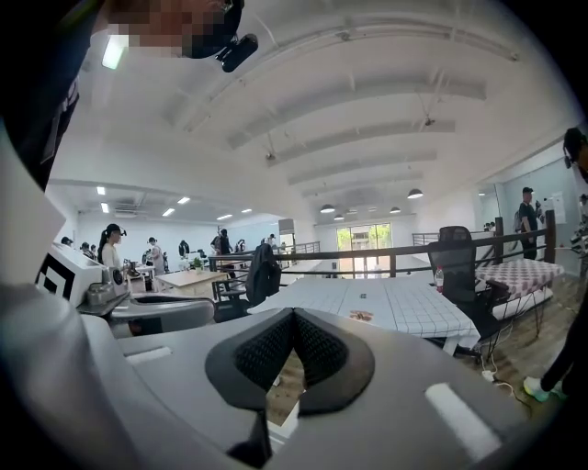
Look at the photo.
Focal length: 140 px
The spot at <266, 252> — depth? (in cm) Estimated at 154.6 cm.
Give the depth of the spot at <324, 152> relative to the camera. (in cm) About 367.5 cm from the camera.
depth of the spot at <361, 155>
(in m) I'd estimate 3.772 m.
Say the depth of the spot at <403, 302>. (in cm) About 64.5 cm from the camera.
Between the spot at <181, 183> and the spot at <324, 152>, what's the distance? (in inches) approx 145.4 in
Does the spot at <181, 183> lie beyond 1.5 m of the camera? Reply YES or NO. YES.
